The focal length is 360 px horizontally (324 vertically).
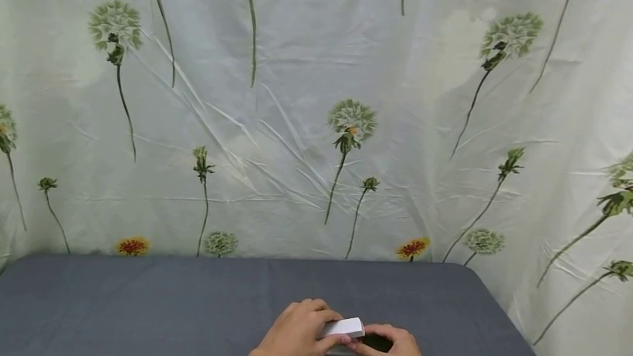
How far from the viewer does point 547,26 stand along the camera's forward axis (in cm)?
65.1

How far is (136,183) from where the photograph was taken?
0.660 meters

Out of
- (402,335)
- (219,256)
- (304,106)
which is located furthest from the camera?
(219,256)

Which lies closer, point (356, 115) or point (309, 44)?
point (309, 44)

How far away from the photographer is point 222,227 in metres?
0.738

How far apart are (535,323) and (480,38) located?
541mm

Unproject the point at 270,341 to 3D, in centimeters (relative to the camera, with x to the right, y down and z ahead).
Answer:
(-6.4, 25.7, 48.5)

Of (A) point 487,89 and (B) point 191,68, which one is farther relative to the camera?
(A) point 487,89

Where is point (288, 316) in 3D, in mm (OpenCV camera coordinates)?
(-42, 232, 524)

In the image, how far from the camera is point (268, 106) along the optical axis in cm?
63.4

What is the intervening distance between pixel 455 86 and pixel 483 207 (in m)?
0.307

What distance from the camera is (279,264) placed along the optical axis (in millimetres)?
740

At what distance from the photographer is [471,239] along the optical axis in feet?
2.865

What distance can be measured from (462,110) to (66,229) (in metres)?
0.818

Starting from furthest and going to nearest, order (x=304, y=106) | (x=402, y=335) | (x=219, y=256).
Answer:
(x=219, y=256) > (x=304, y=106) > (x=402, y=335)

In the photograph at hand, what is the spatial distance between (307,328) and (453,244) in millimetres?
523

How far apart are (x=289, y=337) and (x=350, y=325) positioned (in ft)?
0.393

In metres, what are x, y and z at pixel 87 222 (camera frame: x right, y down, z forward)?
(-0.471, 0.099, 0.679)

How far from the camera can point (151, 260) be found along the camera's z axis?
0.720 m

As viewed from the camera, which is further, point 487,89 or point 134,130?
point 487,89

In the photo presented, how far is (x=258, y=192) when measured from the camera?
0.714 metres

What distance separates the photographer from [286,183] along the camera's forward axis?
712mm

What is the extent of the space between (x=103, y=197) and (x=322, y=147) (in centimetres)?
43.9
